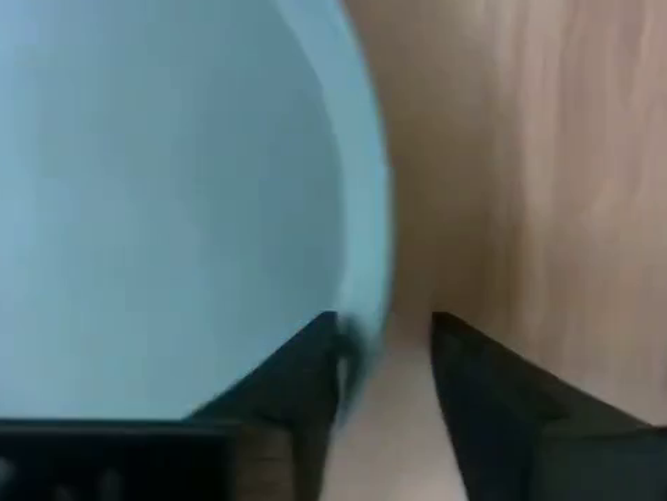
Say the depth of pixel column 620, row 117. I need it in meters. 0.093 m.
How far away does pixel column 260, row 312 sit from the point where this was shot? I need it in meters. 0.111 m.
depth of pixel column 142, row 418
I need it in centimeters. 12.8 cm.
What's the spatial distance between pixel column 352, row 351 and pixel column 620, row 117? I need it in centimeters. 7.7 cm.
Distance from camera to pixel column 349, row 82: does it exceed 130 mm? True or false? False.
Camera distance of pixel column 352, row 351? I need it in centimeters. 10.1 cm.
